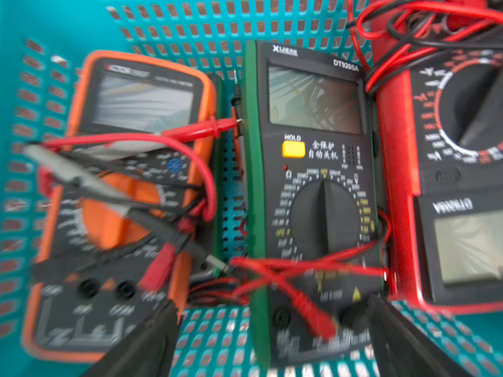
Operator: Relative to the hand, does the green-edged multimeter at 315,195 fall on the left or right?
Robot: right
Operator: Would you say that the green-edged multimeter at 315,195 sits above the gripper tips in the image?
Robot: yes
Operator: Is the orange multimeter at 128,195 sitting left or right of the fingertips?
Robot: left
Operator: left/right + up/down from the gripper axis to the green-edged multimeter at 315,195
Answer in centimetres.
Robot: right by 2.3 cm, then up by 3.2 cm
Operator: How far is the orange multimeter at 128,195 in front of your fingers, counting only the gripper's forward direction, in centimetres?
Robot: 4.2 cm
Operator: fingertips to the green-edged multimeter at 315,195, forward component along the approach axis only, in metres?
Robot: 0.039 m
